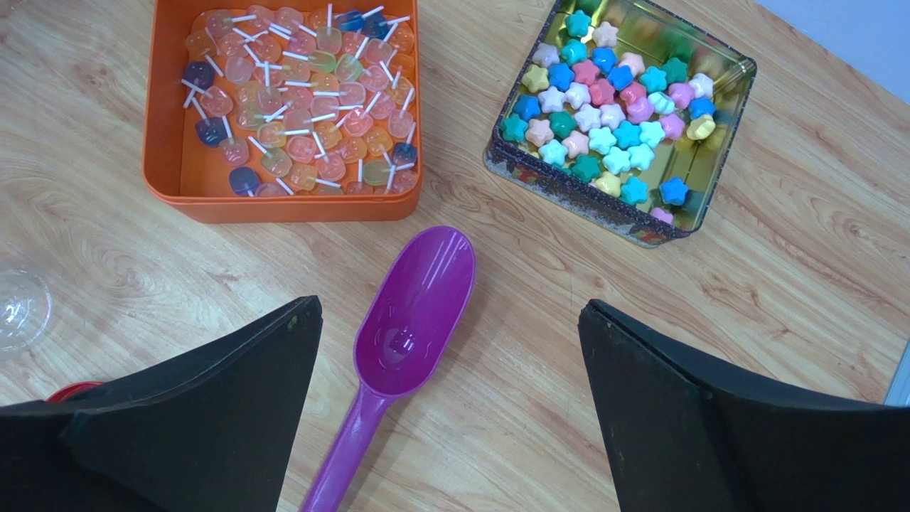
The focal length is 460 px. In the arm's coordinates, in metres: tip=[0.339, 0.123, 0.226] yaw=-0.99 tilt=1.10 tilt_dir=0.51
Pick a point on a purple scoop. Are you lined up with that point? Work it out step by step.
Purple scoop: pixel (411, 309)
Spot straight below the gripper: (413, 333)
Error right in the image ≈ -0.001 m
Error up in the image ≈ 0.016 m
Image right, in the arm's axes = (cos(yaw), sin(yaw)) = (cos(-0.99), sin(-0.99)) = (0.549, -0.836)
Image up, in the arm's axes = (-sin(yaw), cos(yaw)) = (0.836, 0.549)
Move = error right × image right + error up × image up = -0.001 × (0.549, -0.836) + 0.016 × (0.836, 0.549) = (0.013, 0.010) m
Target = tip + move = (0.339, 0.123) + (0.013, 0.010) = (0.352, 0.133) m
Distance to move = √(0.013² + 0.010²) = 0.016 m
Lined up (within 0.02 m)? 0.016 < 0.02, so yes
